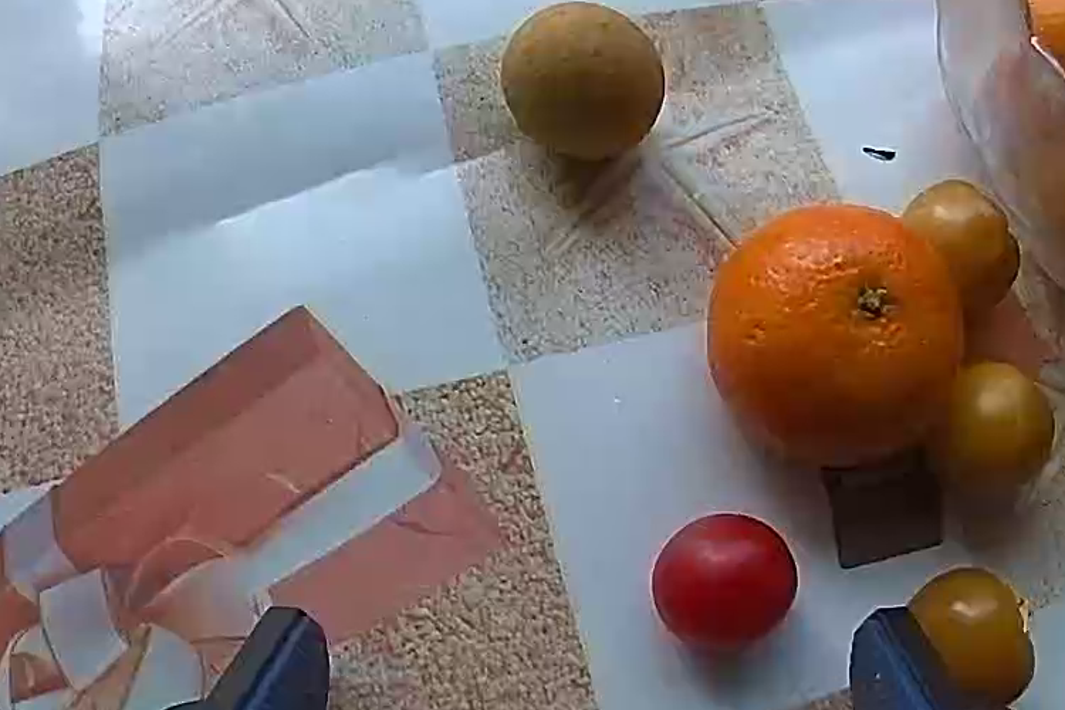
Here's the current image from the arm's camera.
Query: Is the brown round fruit located at (x=582, y=81) less than 10 mm in width?
Result: No
Query: Can you confirm whether the red cherry tomato located at (x=720, y=581) is narrower than 43 mm?
Result: Yes
Query: To head to the brown round fruit located at (x=582, y=81), should the red cherry tomato located at (x=720, y=581) move down or up in the image?
Result: Up
